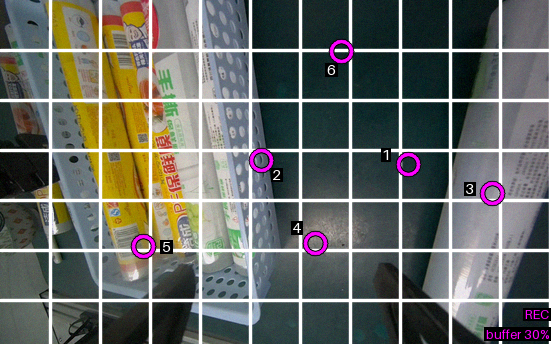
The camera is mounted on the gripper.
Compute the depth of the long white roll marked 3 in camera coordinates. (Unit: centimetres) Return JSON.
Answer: {"result_cm": 13.4}
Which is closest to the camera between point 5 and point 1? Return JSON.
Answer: {"result": "point 1"}
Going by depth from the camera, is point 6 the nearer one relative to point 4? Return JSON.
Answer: {"result": true}
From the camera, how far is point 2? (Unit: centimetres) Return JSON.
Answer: {"result_cm": 21.1}
